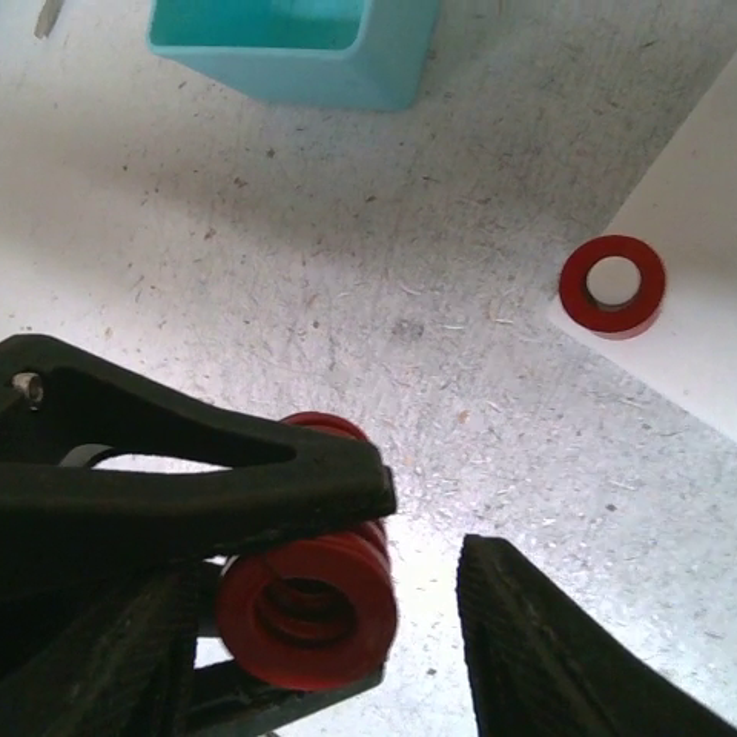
(1) Would you mind estimating how wide the large red spring is?
Solution: 3.0 cm
(2) The large red spring is how far from the camera?
Solution: 10.4 cm
